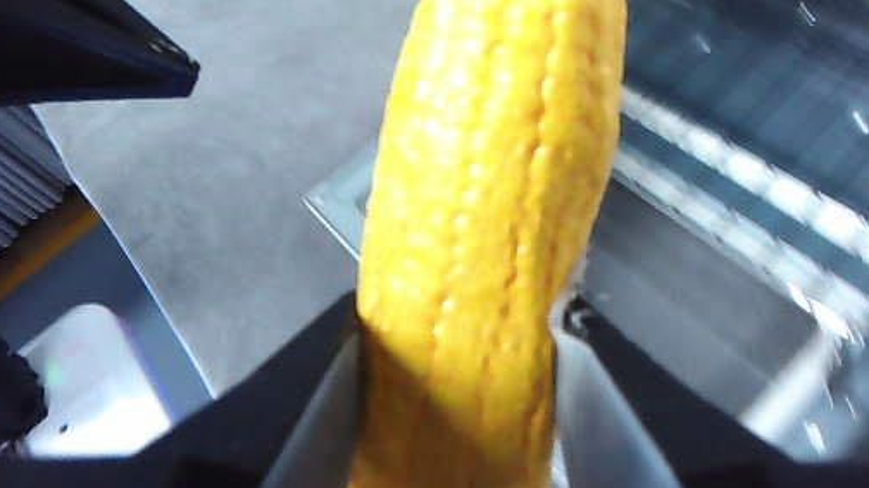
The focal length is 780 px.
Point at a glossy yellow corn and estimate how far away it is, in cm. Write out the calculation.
Pixel: (492, 180)
Edge pixels: (369, 197), (588, 239)
Span in pixels = √((588 − 369)² + (239 − 197)²) = 223 px
True span ≈ 3.4 cm
Distance from the camera = focal length × true span / span in pixels = 780 × 3.4 / 223 = 11.9 cm
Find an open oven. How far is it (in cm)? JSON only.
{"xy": [792, 95], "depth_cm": 44.5}
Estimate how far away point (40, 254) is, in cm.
175.4
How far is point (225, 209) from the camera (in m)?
0.542
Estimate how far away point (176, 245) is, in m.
0.535
